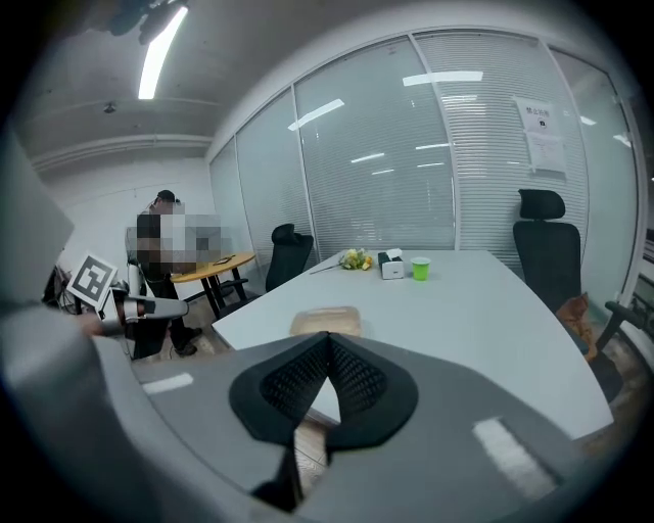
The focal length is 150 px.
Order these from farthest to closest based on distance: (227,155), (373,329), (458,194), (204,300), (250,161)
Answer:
(204,300) → (227,155) → (250,161) → (458,194) → (373,329)

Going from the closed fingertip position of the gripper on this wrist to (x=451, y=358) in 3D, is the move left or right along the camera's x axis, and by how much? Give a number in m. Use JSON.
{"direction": "right", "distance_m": 0.244}

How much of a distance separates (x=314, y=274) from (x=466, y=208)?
956 millimetres

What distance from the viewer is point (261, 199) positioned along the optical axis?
1589 mm

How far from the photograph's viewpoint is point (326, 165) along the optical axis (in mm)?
1094

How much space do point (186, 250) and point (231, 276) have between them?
0.86 m

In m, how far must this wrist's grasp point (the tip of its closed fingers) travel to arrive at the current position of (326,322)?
0.26

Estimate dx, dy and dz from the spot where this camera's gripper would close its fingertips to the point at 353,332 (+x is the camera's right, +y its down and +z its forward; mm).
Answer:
(58, 104, 199)

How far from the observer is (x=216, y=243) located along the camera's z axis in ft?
7.19

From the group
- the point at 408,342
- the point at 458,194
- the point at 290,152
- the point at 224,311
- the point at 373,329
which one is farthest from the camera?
the point at 290,152

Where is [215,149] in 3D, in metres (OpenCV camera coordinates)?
(-1.860, -1.774, 1.867)

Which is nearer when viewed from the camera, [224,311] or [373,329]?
[373,329]

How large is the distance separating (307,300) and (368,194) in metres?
0.83

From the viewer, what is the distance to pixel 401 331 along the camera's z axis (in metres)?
0.33

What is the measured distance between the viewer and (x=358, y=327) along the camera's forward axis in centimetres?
31.6

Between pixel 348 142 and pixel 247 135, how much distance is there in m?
1.38

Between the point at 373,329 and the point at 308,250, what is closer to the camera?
the point at 373,329

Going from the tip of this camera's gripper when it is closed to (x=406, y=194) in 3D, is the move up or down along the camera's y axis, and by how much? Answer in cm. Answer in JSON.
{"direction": "up", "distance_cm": 45.4}

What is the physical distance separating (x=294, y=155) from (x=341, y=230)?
0.80m

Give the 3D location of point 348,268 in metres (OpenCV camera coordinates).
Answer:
(0.099, 0.050, 0.759)

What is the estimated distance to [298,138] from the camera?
3.696 feet

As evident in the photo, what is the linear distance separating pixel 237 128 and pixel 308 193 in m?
1.52

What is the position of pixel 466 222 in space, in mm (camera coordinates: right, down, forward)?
(813, -213, 724)

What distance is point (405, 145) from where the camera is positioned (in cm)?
77.7

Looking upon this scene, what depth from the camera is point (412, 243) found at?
945 millimetres

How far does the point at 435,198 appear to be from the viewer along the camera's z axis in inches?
31.04

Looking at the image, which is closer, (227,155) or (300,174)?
(300,174)
